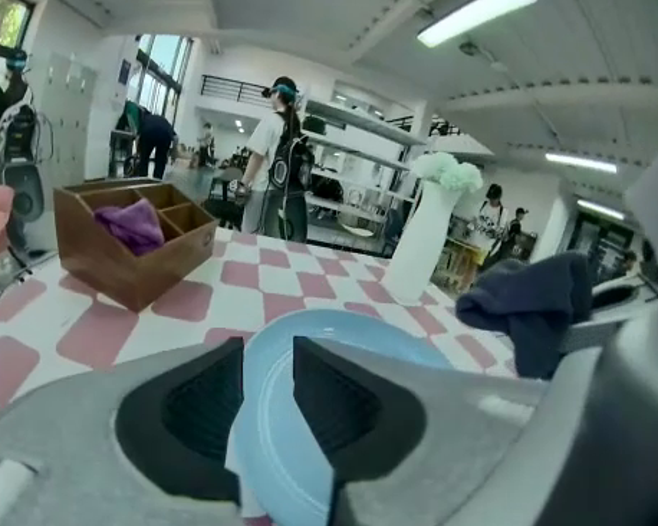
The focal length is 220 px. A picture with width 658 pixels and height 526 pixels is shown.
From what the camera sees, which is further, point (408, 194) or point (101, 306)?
point (408, 194)

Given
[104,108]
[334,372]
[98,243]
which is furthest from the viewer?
[104,108]

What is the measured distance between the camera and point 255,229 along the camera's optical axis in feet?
5.043

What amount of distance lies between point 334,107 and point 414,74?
5.281 ft

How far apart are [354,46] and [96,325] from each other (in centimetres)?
370.5

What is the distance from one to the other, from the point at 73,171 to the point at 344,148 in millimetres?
3623

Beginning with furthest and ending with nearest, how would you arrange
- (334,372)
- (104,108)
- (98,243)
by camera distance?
(104,108)
(98,243)
(334,372)

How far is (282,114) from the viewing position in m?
1.224

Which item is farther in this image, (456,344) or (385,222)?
(385,222)

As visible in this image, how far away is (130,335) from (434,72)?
394.7 cm

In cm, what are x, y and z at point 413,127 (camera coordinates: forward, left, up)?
(325.9, -151.4, 219.0)

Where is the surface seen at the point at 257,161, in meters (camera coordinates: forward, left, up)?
(1.293, 0.455, 0.679)

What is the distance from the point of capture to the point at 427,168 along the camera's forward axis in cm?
39.7

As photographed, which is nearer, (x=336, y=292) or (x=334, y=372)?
(x=334, y=372)

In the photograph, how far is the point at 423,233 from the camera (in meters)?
0.435

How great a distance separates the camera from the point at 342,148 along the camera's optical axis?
270.4 centimetres

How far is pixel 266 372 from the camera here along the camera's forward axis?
19.5cm

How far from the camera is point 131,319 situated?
0.573 feet

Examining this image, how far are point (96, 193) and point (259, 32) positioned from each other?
349.1 centimetres

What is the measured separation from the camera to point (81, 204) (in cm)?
12.8

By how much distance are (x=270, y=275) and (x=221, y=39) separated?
3636 millimetres

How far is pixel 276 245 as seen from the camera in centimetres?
51.9

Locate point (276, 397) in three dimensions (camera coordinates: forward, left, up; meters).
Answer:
(0.181, 0.041, -0.123)
